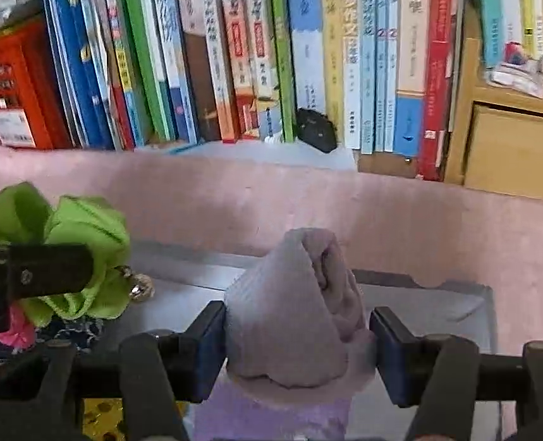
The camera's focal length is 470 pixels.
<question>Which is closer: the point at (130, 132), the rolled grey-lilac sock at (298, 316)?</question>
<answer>the rolled grey-lilac sock at (298, 316)</answer>
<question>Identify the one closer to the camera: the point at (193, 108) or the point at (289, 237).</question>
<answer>the point at (289, 237)</answer>
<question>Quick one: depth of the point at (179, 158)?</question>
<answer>~413 mm</answer>
